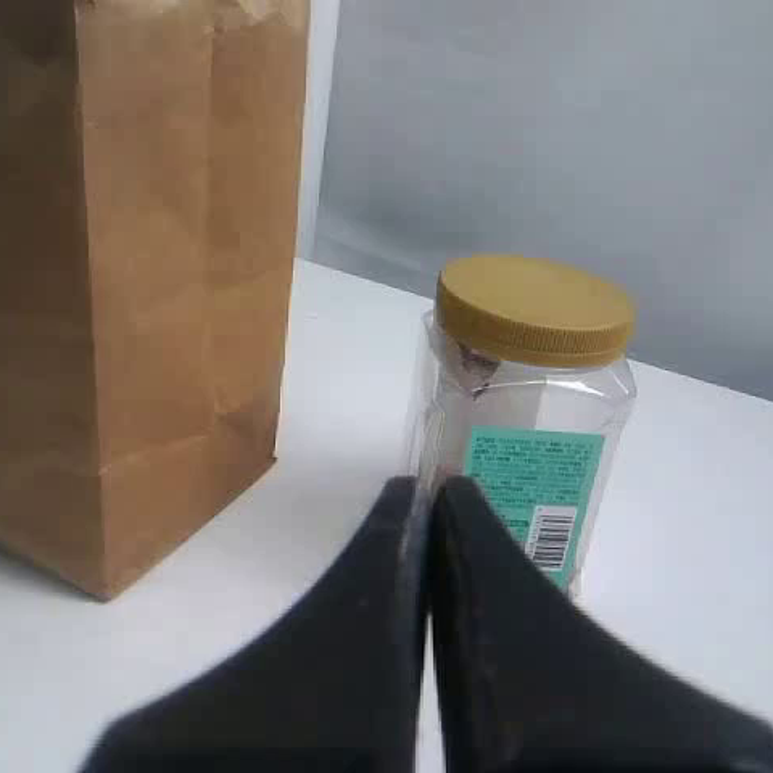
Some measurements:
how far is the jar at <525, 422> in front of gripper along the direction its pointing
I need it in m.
0.212 metres
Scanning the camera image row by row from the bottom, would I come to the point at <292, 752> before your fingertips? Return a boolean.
true
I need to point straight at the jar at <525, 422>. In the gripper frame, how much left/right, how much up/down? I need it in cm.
4.8 centimetres right and 7.5 centimetres down
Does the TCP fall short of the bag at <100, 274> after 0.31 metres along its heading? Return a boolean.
false
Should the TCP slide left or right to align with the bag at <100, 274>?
left
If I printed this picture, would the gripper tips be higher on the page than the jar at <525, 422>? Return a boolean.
false
